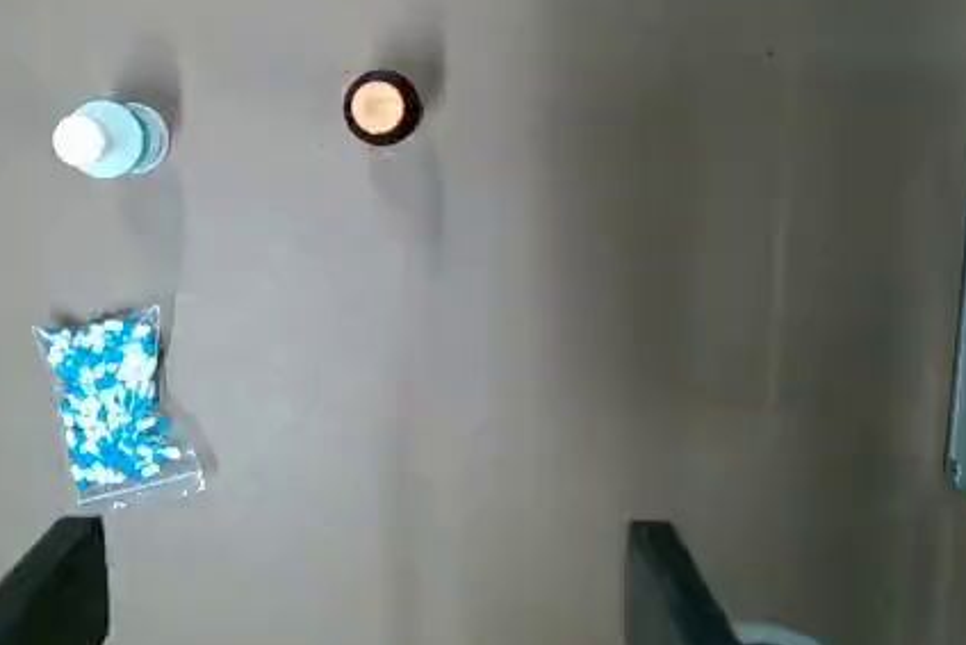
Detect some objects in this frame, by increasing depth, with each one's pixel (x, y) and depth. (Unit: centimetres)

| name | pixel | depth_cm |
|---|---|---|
| white capped bottle | [103, 137] | 51.0 |
| blue white capsule bag | [119, 443] | 61.9 |

